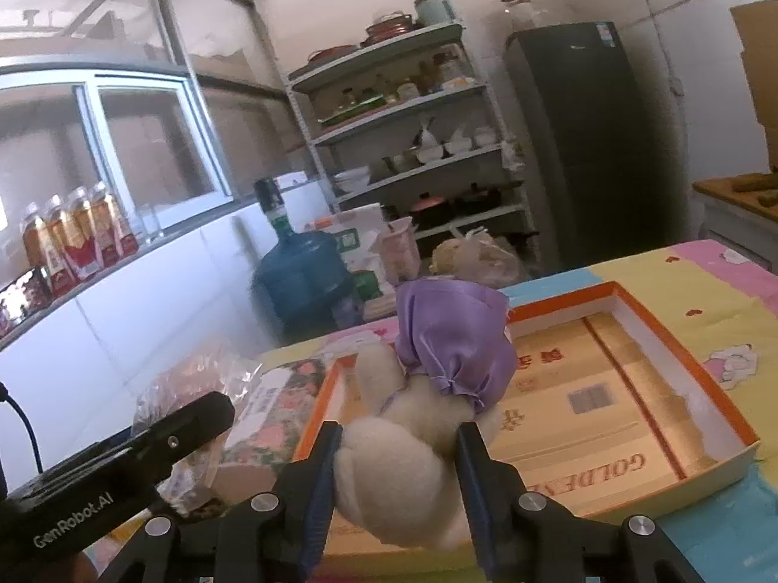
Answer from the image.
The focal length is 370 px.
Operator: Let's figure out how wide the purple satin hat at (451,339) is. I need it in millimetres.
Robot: 44 mm
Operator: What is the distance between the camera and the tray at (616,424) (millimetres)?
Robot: 213 mm
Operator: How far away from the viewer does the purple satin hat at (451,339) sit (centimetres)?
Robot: 11.8 cm
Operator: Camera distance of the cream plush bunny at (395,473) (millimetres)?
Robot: 100 mm
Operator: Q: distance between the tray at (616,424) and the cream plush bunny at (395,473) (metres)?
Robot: 0.187 m
